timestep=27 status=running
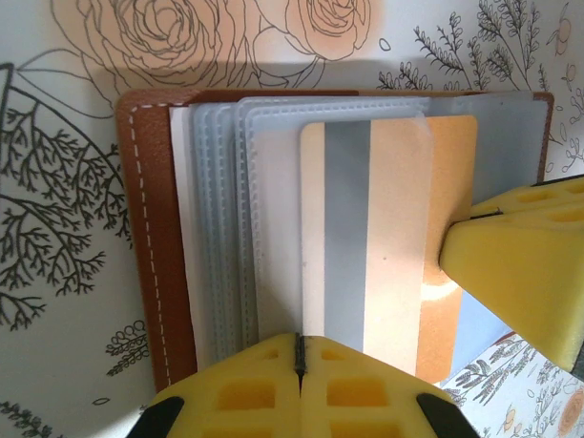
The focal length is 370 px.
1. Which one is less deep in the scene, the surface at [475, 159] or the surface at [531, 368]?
The surface at [475, 159]
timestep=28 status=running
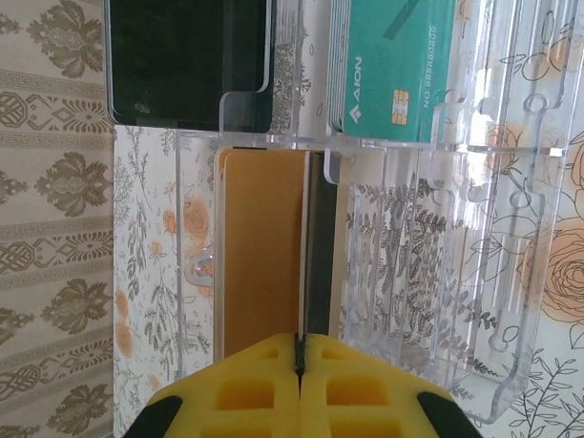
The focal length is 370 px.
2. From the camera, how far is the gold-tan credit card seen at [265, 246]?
12.4 cm
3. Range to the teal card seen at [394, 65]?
11.7 cm
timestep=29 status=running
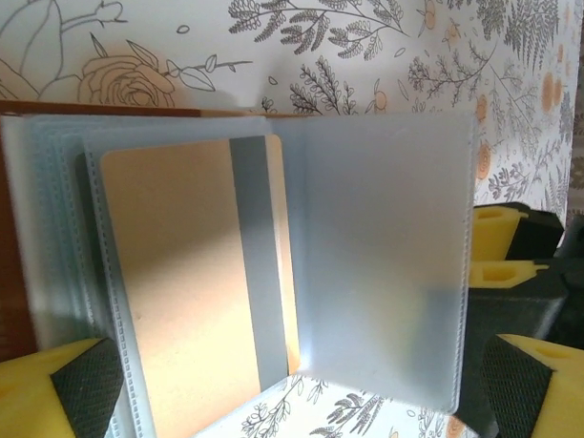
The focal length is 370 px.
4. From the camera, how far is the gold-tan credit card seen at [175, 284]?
9.1 cm
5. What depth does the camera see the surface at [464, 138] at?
9.7 cm
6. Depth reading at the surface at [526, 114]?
33.9 cm
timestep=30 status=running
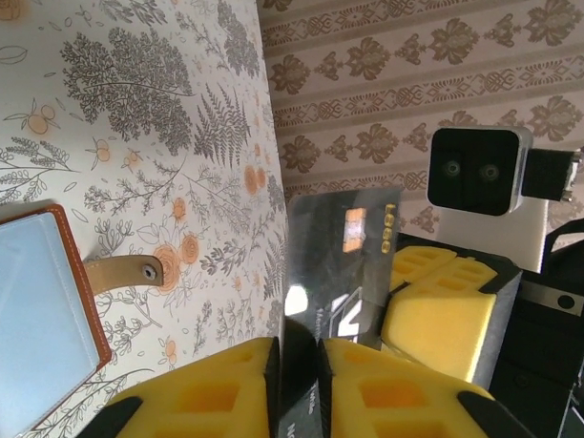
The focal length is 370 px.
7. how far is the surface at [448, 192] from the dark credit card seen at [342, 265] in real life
11.7 cm
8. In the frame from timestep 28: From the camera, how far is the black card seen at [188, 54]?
11.9 cm
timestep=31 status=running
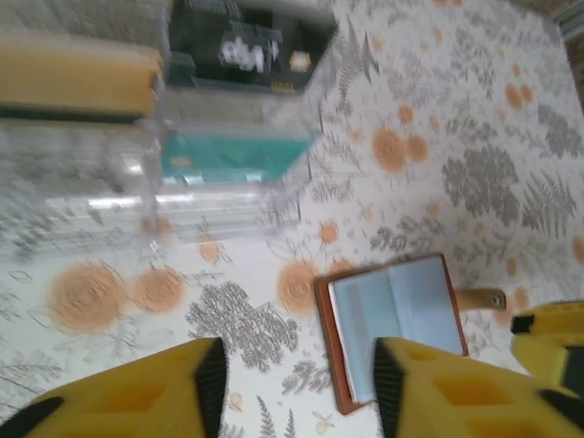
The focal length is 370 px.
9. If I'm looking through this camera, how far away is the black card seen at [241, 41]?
19.0 cm
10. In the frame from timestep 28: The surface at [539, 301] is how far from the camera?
14.6 cm
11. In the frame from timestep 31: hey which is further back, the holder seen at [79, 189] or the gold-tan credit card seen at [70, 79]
The holder
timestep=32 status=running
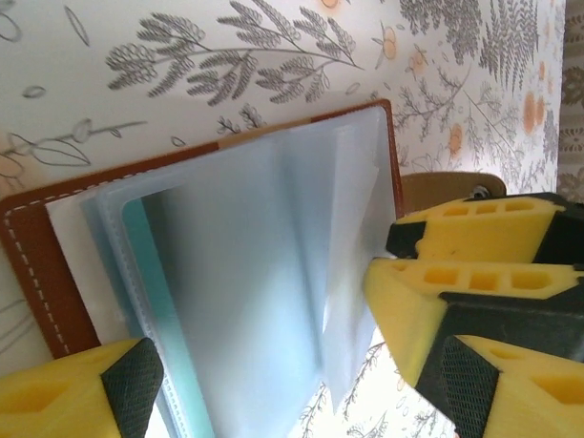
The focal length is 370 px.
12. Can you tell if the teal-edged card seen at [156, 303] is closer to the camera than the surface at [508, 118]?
Yes
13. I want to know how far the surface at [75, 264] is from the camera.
9.0 cm
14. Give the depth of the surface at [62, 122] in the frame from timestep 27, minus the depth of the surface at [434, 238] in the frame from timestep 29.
-3.9 cm
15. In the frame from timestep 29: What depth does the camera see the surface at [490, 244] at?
16.4 cm
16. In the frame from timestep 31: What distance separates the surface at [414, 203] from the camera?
37.6 cm
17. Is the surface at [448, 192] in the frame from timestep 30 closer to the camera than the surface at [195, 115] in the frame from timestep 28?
No
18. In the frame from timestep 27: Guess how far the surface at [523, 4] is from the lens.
13.3 cm
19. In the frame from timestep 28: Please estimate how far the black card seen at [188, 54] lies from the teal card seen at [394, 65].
6.6 cm
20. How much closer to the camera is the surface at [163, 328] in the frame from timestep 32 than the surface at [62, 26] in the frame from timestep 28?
23.8 cm
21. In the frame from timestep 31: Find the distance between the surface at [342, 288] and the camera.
29.9 cm
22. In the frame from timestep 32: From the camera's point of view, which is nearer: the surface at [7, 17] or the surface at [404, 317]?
The surface at [7, 17]
